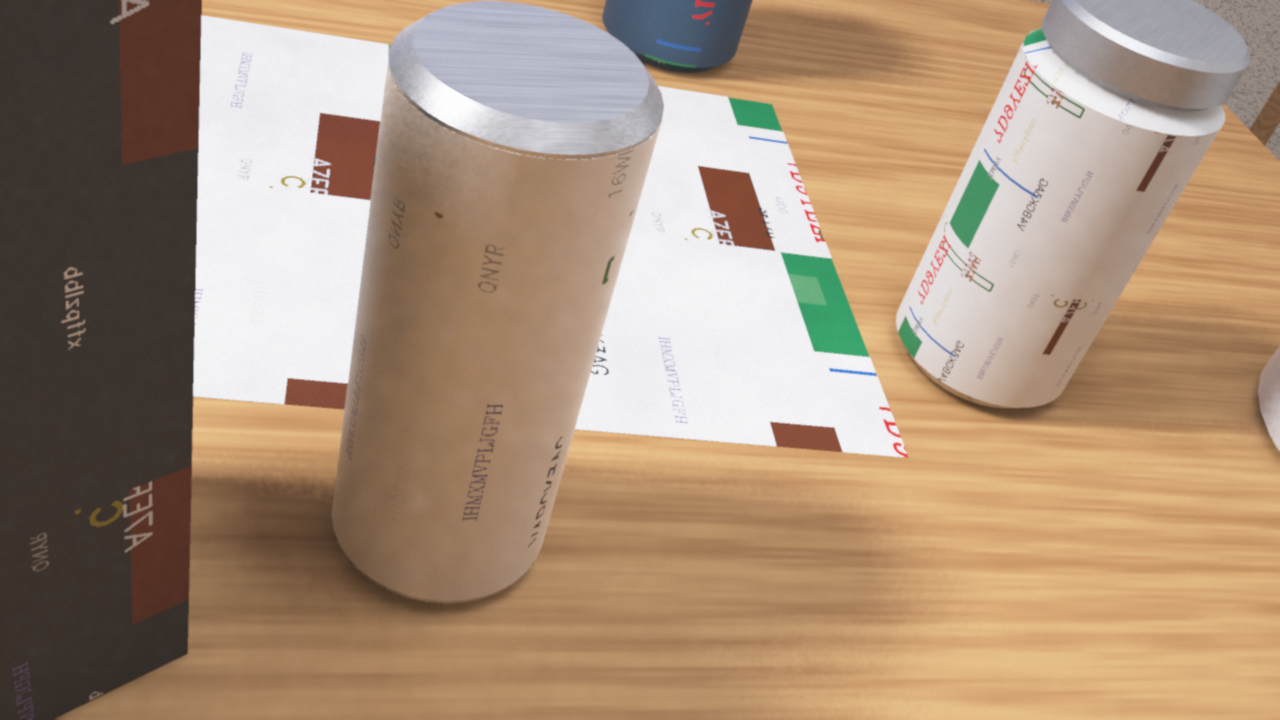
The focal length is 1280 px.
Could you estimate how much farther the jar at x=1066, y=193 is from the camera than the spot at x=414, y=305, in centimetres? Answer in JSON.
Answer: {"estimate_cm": 11}
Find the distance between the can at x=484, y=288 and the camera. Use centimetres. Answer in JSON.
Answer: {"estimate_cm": 24}
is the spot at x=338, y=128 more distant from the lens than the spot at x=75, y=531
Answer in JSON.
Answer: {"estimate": true}
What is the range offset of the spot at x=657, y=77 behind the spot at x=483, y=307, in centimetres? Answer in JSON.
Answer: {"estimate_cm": 29}
